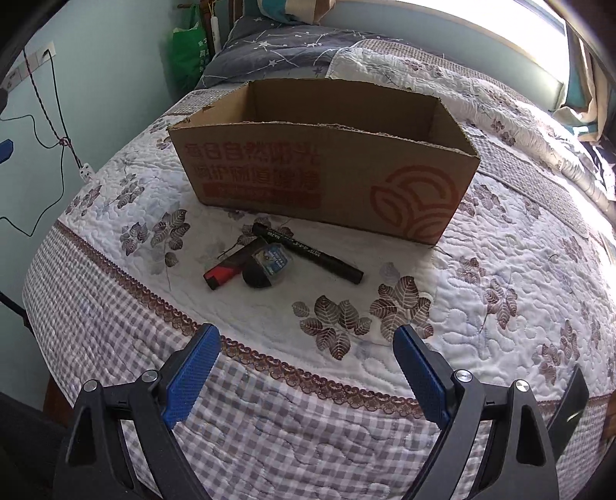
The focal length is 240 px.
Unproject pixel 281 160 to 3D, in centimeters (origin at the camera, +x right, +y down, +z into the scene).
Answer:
(-2.3, -9.9, 21.3)

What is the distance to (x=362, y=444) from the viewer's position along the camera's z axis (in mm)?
145

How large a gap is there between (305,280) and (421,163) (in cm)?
15.7

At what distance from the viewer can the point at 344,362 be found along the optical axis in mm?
192

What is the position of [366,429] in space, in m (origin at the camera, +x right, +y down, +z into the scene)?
(0.050, 0.134, 0.152)

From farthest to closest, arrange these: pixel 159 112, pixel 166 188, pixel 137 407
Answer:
pixel 159 112, pixel 166 188, pixel 137 407

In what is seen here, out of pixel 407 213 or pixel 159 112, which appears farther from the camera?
pixel 159 112

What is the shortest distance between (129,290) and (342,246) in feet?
0.858

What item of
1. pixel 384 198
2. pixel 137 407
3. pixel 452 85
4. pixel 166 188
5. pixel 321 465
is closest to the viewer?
pixel 137 407

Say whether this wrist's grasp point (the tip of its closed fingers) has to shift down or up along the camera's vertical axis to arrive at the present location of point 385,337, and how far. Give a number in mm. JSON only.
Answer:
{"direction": "down", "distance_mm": 32}

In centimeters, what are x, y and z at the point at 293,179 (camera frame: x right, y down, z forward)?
(-1.1, -8.5, 23.1)

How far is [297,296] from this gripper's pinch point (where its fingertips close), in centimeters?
10.0

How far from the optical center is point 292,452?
0.145 m

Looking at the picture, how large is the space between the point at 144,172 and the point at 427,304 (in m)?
0.514

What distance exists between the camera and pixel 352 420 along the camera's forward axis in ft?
0.516

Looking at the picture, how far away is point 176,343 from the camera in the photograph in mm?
193

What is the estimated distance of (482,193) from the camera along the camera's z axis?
0.308 meters

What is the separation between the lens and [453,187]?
7.11 inches

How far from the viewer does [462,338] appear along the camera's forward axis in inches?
7.56

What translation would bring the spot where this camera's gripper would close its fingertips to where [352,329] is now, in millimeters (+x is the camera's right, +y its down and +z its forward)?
(42, 24, 80)

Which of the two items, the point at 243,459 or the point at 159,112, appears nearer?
the point at 243,459

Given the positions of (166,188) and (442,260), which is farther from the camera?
(166,188)

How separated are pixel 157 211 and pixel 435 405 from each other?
1.245 feet

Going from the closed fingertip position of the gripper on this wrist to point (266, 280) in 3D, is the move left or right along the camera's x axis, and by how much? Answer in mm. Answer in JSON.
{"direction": "left", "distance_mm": 38}

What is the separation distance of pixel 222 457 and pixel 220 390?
0.064 m

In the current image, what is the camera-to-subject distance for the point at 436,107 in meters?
0.272

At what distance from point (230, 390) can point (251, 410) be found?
24 millimetres
